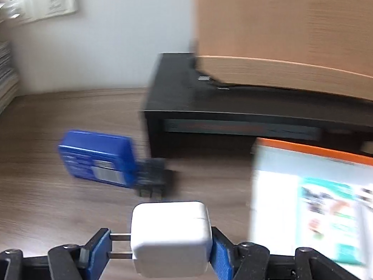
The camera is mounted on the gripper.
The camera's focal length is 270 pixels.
How long would a straight line from the wooden board @ (308, 6) to the black monitor stand @ (262, 120) be? Report lengths in mm. Answer in JSON. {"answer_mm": 176}
check: width of the white plug charger @ (170, 249) < 20 mm? Answer in JSON. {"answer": false}
What's the straight distance from the blue box @ (98, 163) over to the orange-rimmed white tray @ (333, 155)? Report lengths in mm. Answer in JSON. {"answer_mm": 281}
Which one is more distant from the lens: the white plug charger @ (170, 249) or the wooden board @ (308, 6)? Answer in JSON. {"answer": "wooden board"}
